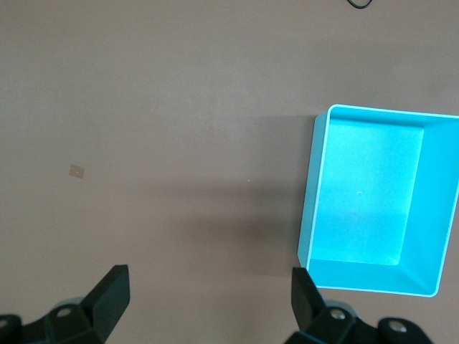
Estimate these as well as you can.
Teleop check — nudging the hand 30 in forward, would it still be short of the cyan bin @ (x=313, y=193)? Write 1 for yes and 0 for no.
0
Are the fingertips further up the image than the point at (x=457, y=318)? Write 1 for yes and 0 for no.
1
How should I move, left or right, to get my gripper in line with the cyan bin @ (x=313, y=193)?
right
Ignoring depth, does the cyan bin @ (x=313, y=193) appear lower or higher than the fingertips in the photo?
higher
